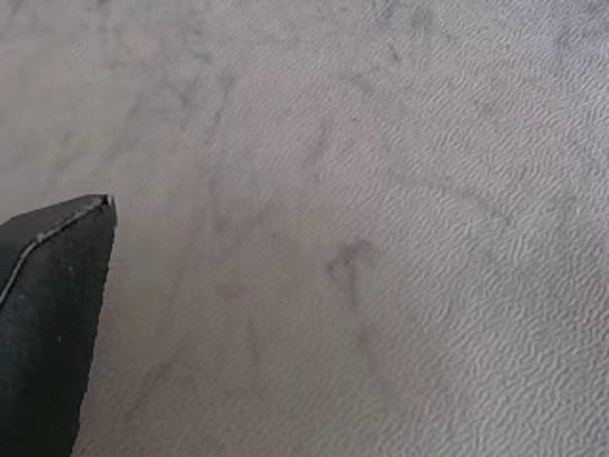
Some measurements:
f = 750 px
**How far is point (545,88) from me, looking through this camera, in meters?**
0.133

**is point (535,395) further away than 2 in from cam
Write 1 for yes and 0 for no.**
1

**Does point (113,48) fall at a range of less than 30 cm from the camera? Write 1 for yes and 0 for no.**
1

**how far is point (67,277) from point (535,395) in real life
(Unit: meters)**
0.061

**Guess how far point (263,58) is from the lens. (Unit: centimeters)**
13.5

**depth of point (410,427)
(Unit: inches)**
3.8

